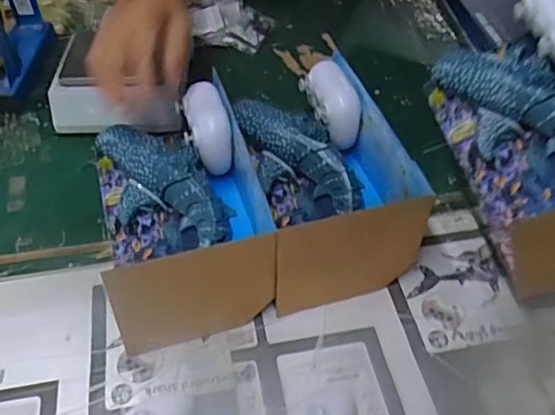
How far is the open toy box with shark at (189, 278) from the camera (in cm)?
62.9
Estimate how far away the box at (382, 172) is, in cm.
66.0
